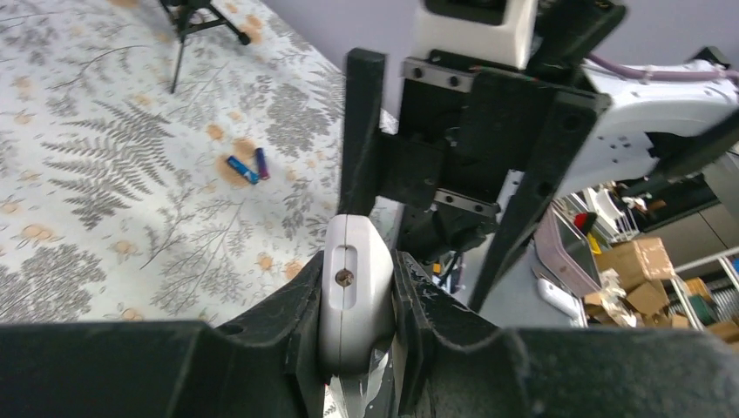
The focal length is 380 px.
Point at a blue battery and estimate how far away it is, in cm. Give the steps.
Pixel: (234, 163)
Opposite edges: (228, 158), (257, 181)
Size in pixels = √((257 − 228)² + (181 − 158)²) = 37 px
True size ≈ 4.2 cm
Depth = focal length × true size / size in pixels = 380 × 4.2 / 37 = 43.1 cm
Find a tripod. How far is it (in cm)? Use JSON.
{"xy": [183, 16], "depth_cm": 45.1}
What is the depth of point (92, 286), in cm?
29.4
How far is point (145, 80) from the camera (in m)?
0.42
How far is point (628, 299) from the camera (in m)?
2.87
